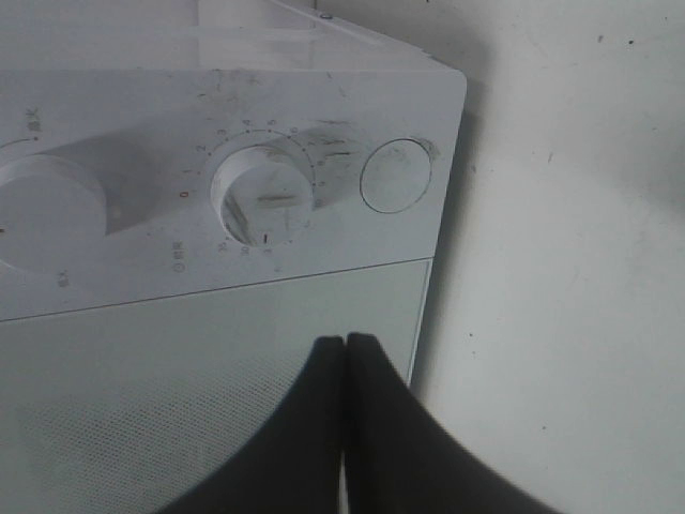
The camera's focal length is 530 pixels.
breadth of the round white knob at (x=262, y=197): 3.5 centimeters.
